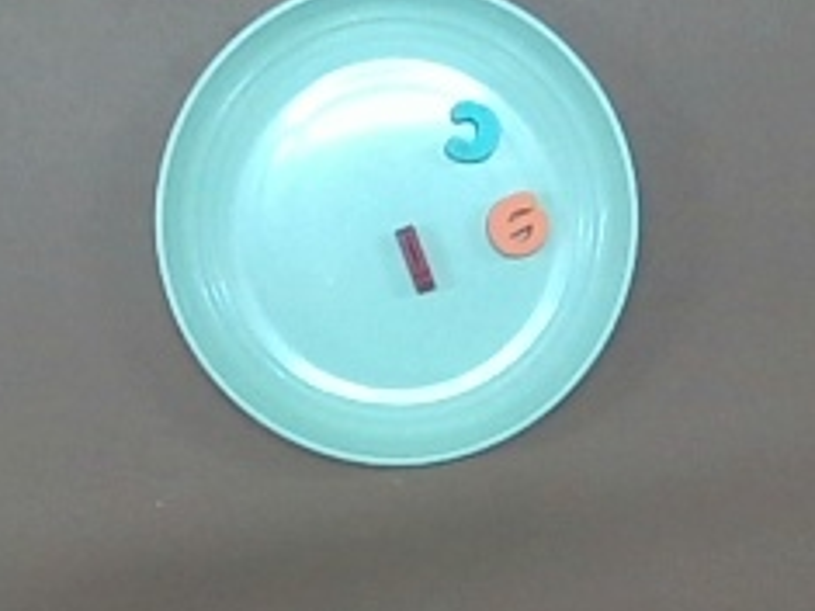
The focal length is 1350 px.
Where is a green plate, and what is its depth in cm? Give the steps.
Position in the image: (383, 105)
Opposite edges: (157, 220), (636, 220)
Span in pixels = 636 − 157 = 479 px
True span ≈ 19.7 cm
Distance from the camera = focal length × true span / span in pixels = 1350 × 19.7 / 479 = 55.5 cm
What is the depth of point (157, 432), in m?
0.589
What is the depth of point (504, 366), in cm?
58.0
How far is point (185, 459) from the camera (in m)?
0.592
